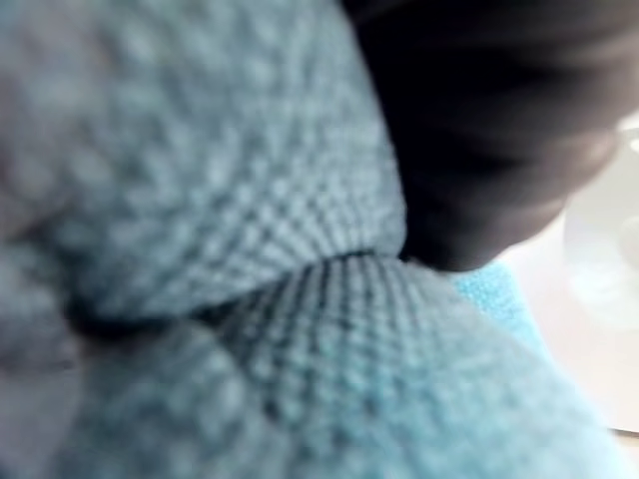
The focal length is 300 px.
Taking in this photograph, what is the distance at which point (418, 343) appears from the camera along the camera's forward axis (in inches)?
1.55

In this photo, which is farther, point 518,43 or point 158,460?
point 518,43

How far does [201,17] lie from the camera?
41 millimetres

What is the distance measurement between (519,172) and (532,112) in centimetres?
1.8

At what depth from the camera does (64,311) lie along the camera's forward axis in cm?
4.0

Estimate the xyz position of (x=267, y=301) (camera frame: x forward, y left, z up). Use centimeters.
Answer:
(4.5, 0.9, -0.8)

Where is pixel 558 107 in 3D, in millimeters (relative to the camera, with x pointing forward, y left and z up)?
(65, -50, 31)

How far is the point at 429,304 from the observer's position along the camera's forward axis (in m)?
0.048

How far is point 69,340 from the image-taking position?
0.042 meters

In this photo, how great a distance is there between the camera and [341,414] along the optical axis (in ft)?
0.139

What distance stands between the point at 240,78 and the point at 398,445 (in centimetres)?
5.3

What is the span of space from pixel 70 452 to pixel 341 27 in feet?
0.226

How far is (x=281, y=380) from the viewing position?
45mm

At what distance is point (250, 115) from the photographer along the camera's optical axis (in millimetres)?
47

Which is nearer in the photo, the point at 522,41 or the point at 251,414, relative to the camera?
the point at 251,414

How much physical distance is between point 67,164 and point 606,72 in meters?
0.102

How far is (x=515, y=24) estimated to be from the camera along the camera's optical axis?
61 millimetres

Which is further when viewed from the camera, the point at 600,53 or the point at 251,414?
the point at 600,53

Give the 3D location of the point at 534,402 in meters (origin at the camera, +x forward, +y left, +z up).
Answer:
(0.037, -0.026, -0.019)

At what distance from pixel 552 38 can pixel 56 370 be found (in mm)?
104
